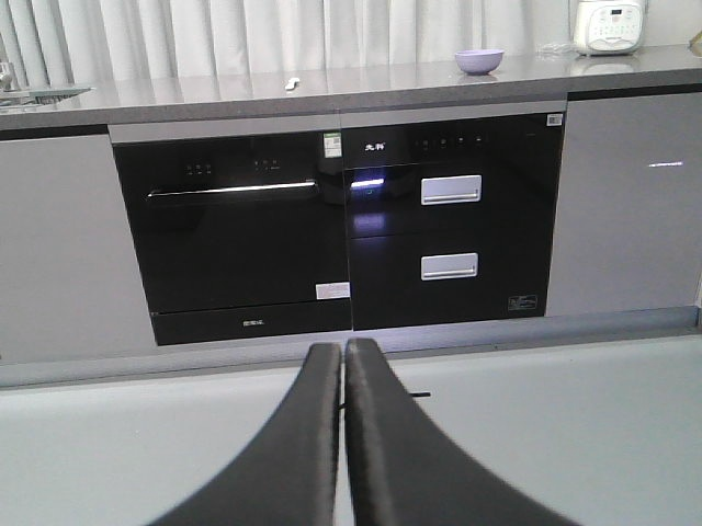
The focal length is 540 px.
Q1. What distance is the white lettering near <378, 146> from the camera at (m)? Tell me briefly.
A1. Depth: 1.42 m.

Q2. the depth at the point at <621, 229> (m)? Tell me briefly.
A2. Approximately 1.55 m.

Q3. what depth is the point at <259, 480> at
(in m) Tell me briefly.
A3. Roughly 0.07 m from the viewpoint.

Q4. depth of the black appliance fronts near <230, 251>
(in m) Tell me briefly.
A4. About 1.51 m from the camera.

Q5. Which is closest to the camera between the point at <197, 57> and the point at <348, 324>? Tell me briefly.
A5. It's the point at <348, 324>.

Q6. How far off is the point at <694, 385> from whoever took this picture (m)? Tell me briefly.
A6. Depth: 1.48 m.

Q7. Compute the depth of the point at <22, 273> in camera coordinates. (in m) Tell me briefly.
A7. The depth is 1.50 m.

